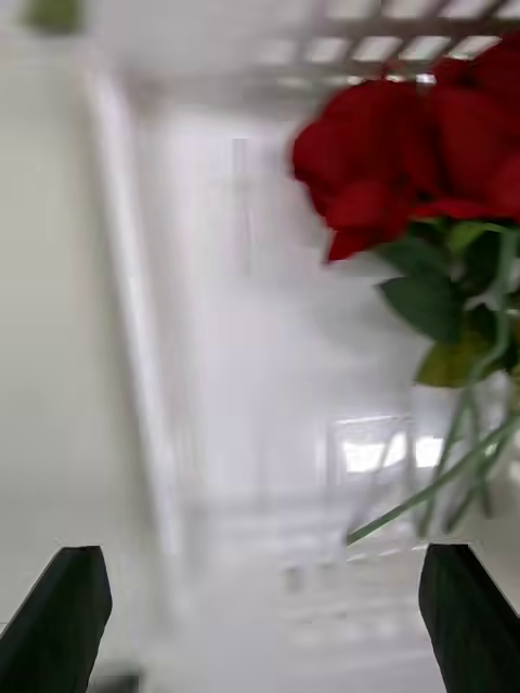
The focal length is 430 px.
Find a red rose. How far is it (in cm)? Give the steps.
Pixel: (365, 162)
Edges: (340, 93), (397, 236)
Span in pixels = √((397 − 340)² + (236 − 93)²) = 154 px
Actual span ≈ 6.9 cm
Distance from the camera = focal length × actual span / span in pixels = 430 × 6.9 / 154 = 19.3 cm
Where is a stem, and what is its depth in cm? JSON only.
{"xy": [454, 470], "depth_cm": 30.1}
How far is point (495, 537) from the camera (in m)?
0.31
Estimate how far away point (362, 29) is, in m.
0.19
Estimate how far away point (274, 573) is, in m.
0.32
